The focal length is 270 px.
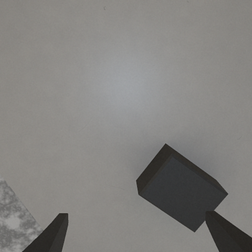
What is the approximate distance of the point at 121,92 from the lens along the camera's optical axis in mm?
190

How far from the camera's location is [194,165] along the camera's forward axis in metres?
0.195

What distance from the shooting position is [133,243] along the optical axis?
0.711 ft

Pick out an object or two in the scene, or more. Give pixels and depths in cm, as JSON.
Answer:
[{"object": "block", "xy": [179, 188], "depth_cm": 17.9}]

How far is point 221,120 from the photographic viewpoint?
0.646 ft

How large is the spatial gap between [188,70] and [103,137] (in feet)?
0.249

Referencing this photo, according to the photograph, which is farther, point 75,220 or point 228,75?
point 75,220

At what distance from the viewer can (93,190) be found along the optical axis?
0.674 ft

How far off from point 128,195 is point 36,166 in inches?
2.83

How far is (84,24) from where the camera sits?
7.04 inches

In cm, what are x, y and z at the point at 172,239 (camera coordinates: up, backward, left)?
(-9.0, -21.7, -3.7)

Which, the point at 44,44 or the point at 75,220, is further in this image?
the point at 75,220

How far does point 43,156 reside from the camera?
0.198 meters

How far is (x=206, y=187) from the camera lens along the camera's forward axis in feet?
0.590

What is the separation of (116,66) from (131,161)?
69mm

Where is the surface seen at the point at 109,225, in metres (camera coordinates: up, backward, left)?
(-0.077, -0.212, 0.013)

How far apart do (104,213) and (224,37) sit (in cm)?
15.4
